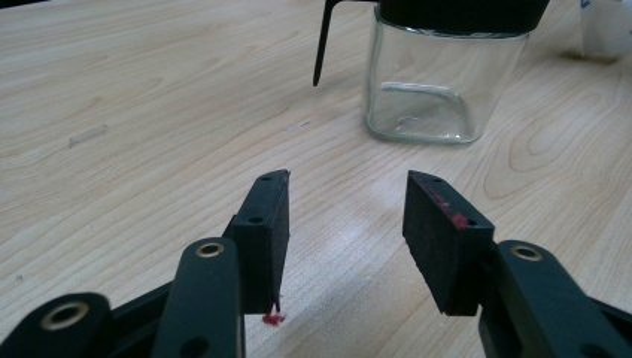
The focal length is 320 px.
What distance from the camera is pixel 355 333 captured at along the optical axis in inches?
4.65

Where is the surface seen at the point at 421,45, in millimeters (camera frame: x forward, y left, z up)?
(151, -49, 63)

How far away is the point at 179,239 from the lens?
0.474 feet

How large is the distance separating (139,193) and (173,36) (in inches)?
7.62

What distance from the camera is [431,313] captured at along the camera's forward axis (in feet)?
0.41

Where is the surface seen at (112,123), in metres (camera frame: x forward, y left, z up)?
(0.203, 0.129, 0.036)

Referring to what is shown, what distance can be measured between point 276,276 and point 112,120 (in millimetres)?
184

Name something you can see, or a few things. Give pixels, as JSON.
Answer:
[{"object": "glass jar", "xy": [433, 82]}, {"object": "lid", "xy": [321, 45]}]

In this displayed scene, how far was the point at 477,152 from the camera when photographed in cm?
18.9

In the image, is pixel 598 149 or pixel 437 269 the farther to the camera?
pixel 598 149

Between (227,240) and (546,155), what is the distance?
19.5cm

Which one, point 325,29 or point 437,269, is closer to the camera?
point 437,269

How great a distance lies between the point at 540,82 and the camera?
0.25m

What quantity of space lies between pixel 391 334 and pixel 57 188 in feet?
0.57

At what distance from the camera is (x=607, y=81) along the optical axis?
25.1 centimetres

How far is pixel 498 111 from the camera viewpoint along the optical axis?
0.720 feet

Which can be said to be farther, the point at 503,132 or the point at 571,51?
the point at 571,51

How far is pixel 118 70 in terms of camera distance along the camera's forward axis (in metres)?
0.25
